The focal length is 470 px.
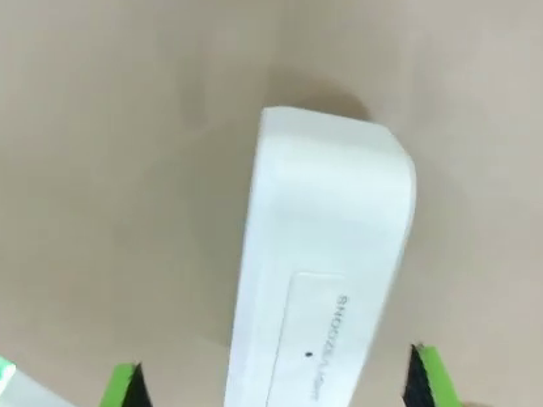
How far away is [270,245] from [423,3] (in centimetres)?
11.7

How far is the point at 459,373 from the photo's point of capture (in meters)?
0.248

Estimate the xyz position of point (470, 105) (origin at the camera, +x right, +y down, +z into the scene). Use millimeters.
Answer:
(85, -42, 189)

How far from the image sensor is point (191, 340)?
9.70 inches

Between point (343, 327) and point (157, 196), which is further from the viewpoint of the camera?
point (157, 196)

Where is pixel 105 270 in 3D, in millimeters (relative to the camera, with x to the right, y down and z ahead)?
(-85, 34, 231)

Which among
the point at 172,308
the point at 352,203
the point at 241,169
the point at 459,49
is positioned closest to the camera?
the point at 352,203

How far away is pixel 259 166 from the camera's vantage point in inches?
5.27

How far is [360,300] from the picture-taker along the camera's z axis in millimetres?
146

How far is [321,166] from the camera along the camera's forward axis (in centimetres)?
13.4

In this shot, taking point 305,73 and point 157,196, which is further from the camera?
point 157,196

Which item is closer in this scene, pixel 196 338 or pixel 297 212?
pixel 297 212

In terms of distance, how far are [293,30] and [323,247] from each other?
0.304 feet

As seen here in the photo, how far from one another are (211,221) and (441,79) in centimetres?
12.0

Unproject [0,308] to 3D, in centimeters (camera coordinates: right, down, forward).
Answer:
(-16.1, 6.2, 24.7)

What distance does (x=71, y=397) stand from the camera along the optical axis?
272 mm

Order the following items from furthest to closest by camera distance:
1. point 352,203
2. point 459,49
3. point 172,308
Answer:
point 172,308, point 459,49, point 352,203

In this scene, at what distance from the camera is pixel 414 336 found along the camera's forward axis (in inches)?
9.38

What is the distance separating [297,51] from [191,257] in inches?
4.24

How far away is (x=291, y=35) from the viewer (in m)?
0.183

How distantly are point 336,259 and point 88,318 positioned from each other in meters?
0.167

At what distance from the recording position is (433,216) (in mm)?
211

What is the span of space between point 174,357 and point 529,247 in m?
0.198
